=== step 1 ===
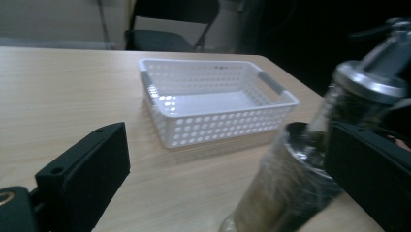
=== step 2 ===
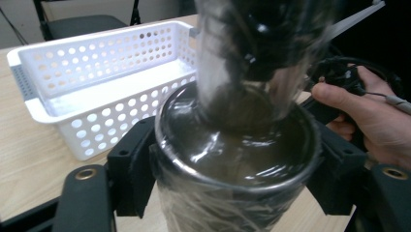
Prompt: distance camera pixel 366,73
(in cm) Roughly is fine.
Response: approx. 23 centimeters

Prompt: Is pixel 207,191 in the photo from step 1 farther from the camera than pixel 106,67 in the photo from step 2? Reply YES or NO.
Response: NO

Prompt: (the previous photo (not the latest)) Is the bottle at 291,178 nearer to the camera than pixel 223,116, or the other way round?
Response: the bottle at 291,178

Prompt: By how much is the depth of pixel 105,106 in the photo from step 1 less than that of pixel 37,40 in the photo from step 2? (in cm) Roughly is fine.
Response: 90 centimeters

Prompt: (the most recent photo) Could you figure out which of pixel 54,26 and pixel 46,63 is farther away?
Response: pixel 54,26

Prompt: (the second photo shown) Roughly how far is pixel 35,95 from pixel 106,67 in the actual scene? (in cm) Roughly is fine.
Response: approx. 16 centimeters

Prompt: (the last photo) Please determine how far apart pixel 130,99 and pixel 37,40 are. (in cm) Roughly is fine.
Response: approx. 149 centimeters

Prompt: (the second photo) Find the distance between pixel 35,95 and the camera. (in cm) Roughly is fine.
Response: approx. 20 centimeters

